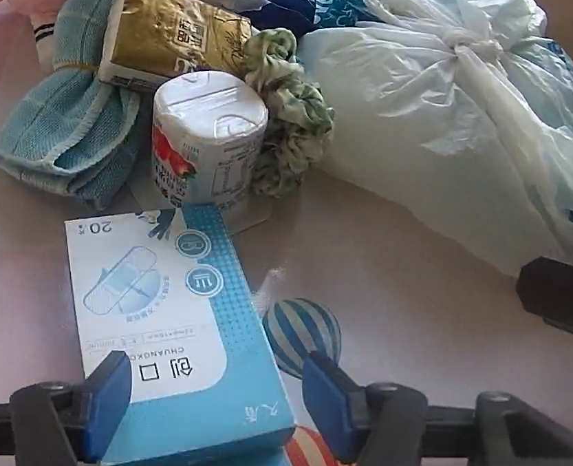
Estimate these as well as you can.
depth at the pink table at 419,324 (centimeters): 25.3
the blue plaster box at 171,324 distance from lens (centimeters): 16.7
farther one between the wrapped toilet roll at 206,138 and the plastic bag at 453,69: plastic bag
the teal towel at 68,131 depth from viewpoint (centimeters): 22.0
farther target (the green scrunchie at 292,118, point 281,220): point 281,220
Distance (the green scrunchie at 292,118, the gold tissue pack at 178,35) (centimeters): 6.8
